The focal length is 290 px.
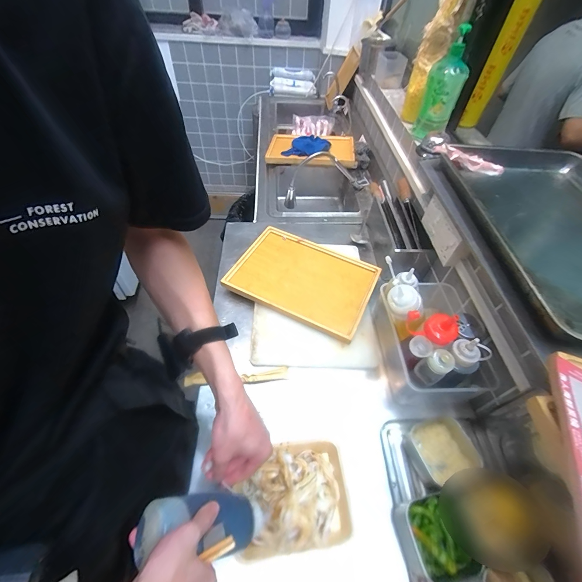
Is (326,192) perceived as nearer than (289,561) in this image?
No

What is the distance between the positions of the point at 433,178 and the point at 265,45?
1.732 m

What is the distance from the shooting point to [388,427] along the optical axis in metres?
0.613

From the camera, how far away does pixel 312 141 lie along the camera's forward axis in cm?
132.2

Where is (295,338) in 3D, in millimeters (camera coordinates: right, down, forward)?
(11, 118, 725)

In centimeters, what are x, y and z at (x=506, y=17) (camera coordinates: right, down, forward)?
(63.7, -80.7, 86.4)

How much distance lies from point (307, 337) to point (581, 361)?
484mm

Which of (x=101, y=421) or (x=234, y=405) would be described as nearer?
(x=101, y=421)

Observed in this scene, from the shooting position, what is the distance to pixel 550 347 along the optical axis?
0.439 metres

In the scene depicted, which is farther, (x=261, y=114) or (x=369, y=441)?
(x=261, y=114)

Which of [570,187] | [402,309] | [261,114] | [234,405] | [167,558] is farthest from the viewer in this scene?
[261,114]

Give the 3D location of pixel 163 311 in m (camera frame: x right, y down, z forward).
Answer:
(-0.183, 0.029, 0.420)

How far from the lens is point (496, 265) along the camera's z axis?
1.801ft

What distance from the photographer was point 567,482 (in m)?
0.304

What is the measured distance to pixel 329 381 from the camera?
2.466 feet

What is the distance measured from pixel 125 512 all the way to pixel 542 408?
51.7 centimetres

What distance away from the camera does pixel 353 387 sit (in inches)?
29.47

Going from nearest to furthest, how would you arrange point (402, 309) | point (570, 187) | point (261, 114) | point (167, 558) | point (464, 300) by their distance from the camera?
1. point (167, 558)
2. point (402, 309)
3. point (464, 300)
4. point (570, 187)
5. point (261, 114)

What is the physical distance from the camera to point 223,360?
1.328 ft

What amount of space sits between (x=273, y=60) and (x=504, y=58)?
1411mm

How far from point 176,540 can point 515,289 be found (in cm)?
60.2

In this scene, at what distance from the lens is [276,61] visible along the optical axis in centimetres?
187.4

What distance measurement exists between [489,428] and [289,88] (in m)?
2.114
